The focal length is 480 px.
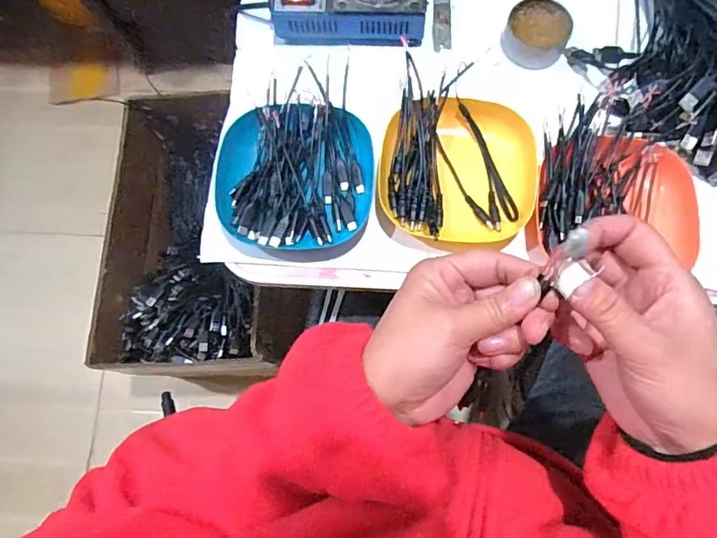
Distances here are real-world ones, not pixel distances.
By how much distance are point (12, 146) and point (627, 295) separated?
1195 millimetres

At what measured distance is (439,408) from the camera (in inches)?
10.99

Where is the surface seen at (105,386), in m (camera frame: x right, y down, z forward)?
(-0.470, 0.219, 0.914)

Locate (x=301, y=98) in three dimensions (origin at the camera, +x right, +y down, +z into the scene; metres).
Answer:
(-0.052, -0.156, 0.444)

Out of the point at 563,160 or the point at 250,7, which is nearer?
the point at 563,160

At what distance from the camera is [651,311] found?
242 mm

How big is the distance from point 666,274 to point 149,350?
2.222 feet

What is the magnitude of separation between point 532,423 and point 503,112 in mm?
319

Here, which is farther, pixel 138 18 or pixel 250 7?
pixel 138 18

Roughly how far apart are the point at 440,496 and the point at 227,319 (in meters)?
0.522

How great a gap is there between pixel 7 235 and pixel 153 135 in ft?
1.579

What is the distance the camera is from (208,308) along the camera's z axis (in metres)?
0.737

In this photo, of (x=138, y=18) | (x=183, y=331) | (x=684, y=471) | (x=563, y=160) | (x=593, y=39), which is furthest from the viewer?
(x=138, y=18)

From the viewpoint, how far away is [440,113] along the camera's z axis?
1.466ft

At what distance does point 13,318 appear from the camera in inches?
41.30

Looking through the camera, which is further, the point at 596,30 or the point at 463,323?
the point at 596,30

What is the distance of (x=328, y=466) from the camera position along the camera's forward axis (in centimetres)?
25.1

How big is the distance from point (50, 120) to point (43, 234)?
24.7 cm

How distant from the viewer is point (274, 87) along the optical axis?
445 mm

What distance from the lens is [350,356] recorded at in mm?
271

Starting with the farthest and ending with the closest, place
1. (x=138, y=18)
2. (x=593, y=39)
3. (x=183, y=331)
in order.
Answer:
(x=138, y=18), (x=183, y=331), (x=593, y=39)

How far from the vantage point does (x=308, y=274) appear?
1.418ft

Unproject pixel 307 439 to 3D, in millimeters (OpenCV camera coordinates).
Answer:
(-27, 92, 259)
